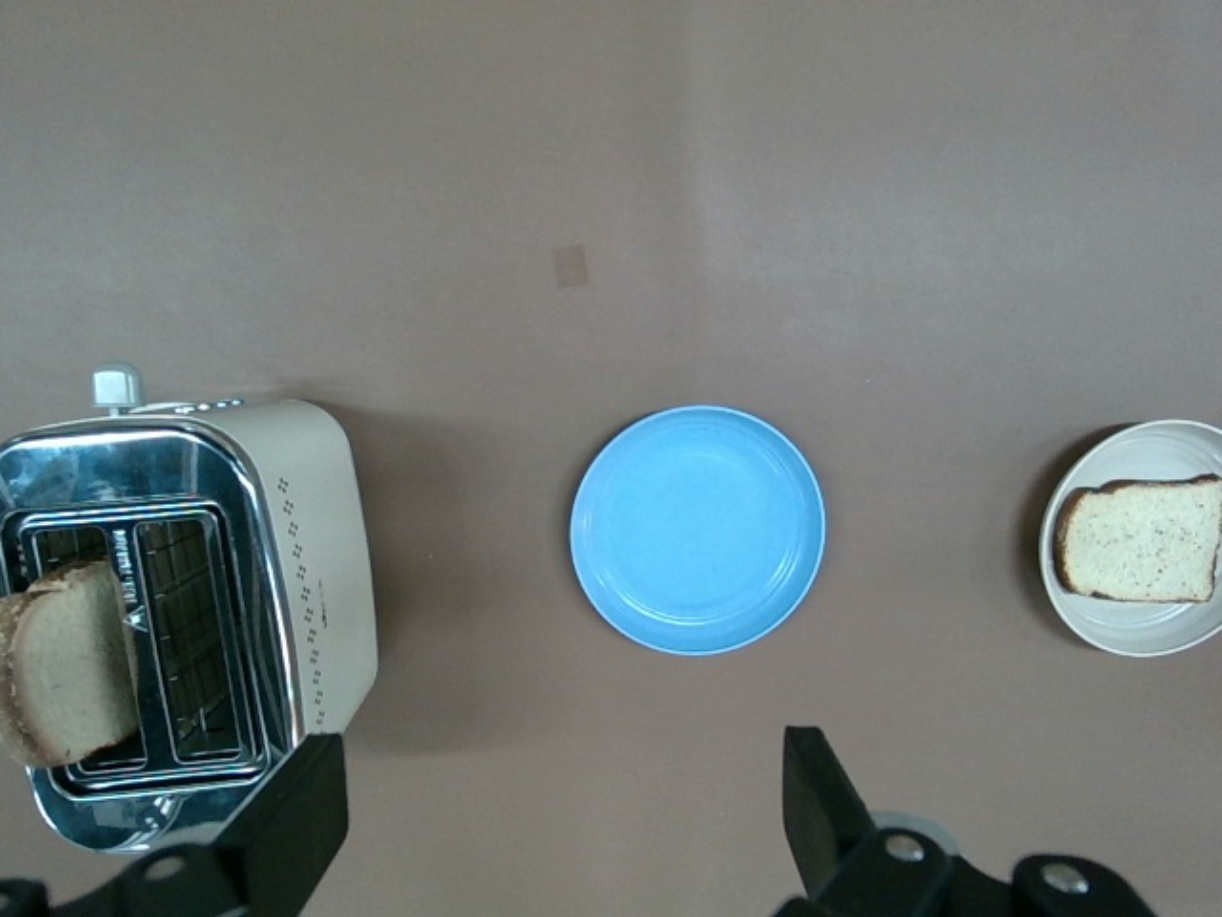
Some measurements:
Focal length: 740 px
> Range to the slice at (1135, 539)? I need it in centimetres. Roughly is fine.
Around 60 cm.
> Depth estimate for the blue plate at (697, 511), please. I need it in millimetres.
I'd estimate 585 mm.
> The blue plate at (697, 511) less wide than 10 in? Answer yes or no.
yes
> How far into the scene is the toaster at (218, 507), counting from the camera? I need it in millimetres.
Roughly 391 mm.
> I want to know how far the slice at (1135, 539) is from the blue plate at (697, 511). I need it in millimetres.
The distance is about 360 mm.
